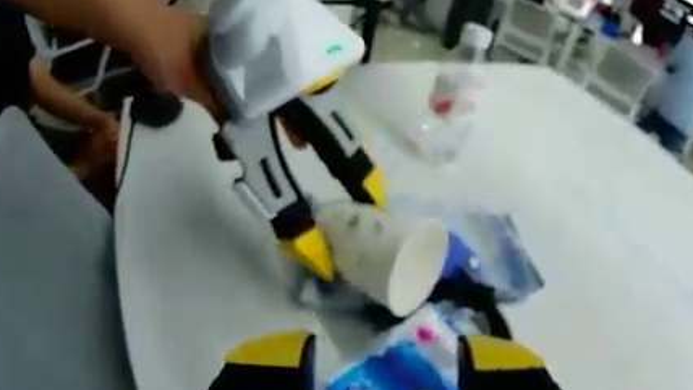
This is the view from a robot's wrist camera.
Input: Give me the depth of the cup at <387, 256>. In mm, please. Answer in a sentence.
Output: From where the picture was taken, the cup at <387, 256> is about 203 millimetres away.
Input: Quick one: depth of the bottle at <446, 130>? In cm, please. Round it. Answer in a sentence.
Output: In camera coordinates, the bottle at <446, 130> has a depth of 41 centimetres.
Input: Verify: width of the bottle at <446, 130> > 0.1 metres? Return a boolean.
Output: false
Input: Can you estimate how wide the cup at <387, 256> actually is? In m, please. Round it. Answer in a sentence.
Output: Width-wise, the cup at <387, 256> comes in at 0.05 metres.
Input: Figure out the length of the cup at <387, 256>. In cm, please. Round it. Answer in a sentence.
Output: Physically, the cup at <387, 256> is about 8 centimetres in length.
